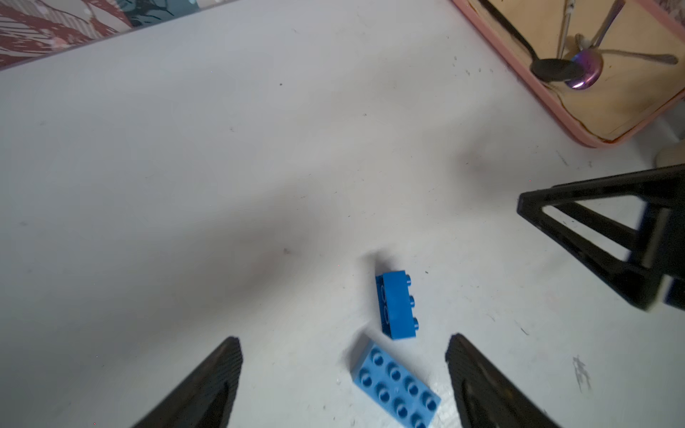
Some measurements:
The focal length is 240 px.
From the lens, the spot at (101, 386) is about 18.6 centimeters away.
Between the spot at (102, 64) and the spot at (465, 334), the lens is nearest to the spot at (465, 334).
In this image, the depth of the spot at (283, 283) is roughly 21.6 centimeters.
The distance from the camera to the spot at (377, 178) comes out to 25.2 centimeters.
Between the spot at (107, 86) and the spot at (152, 219), the lens is nearest to the spot at (152, 219).
The 3D distance between the spot at (102, 64) and the spot at (465, 334) comes to 46.2 centimeters.
The distance separating the spot at (152, 219) and the spot at (377, 178) is roughly 22.0 centimeters.
A string stretched from the spot at (101, 386) to the spot at (107, 86) would measure 27.4 centimeters.
